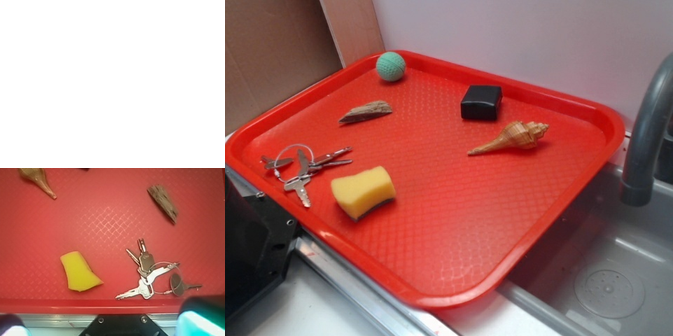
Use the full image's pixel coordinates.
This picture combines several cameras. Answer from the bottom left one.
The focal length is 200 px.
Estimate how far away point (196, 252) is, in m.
0.30
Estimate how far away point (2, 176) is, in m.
0.30
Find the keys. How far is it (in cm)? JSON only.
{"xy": [156, 280], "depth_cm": 28.7}
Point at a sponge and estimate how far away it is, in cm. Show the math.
Location: (79, 271)
Edge pixels: (72, 252), (87, 290)
Size in pixels = √((87 − 72)² + (290 − 252)²) = 41 px
Actual size ≈ 5.4 cm
Distance from the camera = focal length × actual size ÷ size in pixels = 200 × 5.4 ÷ 41 = 26.3 cm
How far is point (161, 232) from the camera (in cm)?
29.7
